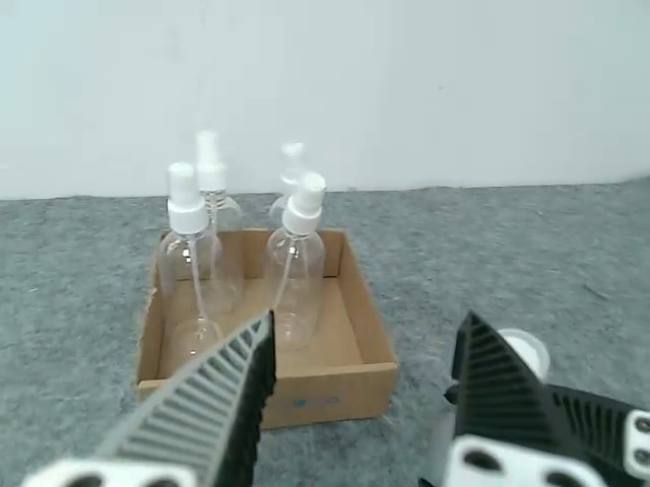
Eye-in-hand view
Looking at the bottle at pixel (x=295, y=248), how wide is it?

Approximately 1.6 in.

